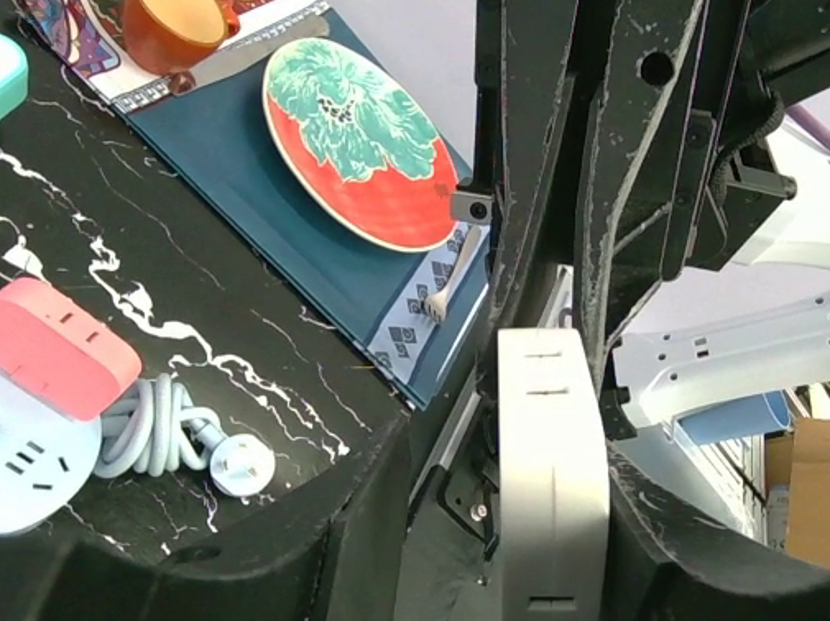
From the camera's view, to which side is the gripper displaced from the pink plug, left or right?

right

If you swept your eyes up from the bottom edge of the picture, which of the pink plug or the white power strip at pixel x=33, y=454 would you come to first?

the white power strip

